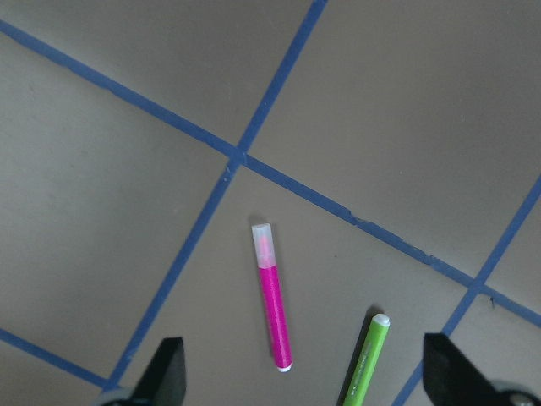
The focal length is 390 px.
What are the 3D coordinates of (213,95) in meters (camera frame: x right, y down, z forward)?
(-0.047, -0.086, 0.315)

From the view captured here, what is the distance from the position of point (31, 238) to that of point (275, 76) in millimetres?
244

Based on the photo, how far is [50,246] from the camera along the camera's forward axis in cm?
33.3

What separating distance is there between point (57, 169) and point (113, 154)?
0.049 m

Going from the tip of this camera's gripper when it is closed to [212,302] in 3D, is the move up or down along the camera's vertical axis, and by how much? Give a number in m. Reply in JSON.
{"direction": "down", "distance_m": 0.029}

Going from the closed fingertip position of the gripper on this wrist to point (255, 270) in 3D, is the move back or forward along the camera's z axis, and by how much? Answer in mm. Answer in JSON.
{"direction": "forward", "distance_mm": 179}

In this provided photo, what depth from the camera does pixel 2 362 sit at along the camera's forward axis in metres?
0.349

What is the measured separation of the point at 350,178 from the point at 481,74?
13.3cm

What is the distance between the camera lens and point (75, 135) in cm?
31.8

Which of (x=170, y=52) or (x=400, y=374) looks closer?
(x=170, y=52)

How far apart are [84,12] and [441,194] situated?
0.322m

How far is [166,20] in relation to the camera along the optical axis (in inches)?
12.01

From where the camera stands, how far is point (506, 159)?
32.7cm

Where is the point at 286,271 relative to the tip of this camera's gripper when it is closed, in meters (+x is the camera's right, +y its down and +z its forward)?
(0.001, 0.001, 0.179)

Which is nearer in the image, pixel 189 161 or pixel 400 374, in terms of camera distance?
pixel 189 161

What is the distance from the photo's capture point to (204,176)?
0.325 metres

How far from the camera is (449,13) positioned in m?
0.307

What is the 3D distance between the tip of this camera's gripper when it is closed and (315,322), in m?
0.195

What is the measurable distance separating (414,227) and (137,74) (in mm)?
259

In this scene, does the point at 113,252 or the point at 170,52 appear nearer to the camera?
the point at 170,52

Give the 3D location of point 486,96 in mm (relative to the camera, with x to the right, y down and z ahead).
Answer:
(174, -87, 318)

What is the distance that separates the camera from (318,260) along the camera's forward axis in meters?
0.338

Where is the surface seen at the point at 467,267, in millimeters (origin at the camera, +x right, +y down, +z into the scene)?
(170, 56, 341)

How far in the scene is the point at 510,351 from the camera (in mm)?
355

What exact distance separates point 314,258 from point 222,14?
0.690ft
